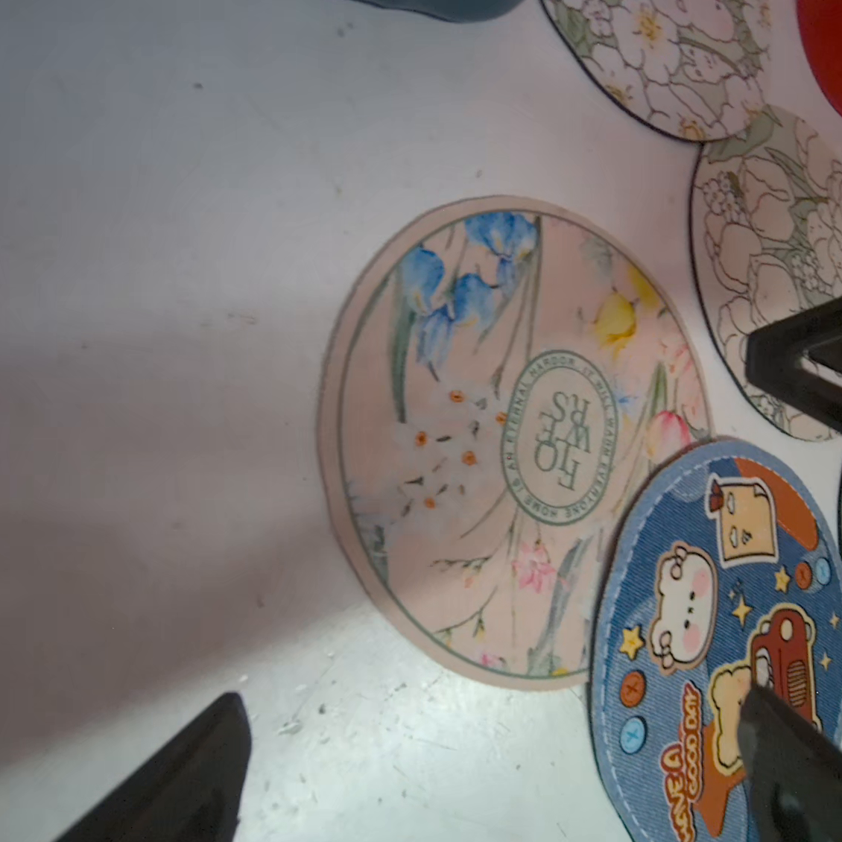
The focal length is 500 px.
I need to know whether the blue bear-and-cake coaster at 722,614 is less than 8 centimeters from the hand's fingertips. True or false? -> False
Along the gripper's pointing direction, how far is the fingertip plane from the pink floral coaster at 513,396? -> 11.4 centimeters in the pointing direction.
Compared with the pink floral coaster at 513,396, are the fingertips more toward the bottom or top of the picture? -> The fingertips are closer to the bottom edge than the pink floral coaster at 513,396.
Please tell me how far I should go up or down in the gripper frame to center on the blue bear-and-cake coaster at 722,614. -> It's 8.4 centimeters down.
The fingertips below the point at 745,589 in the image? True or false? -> True.
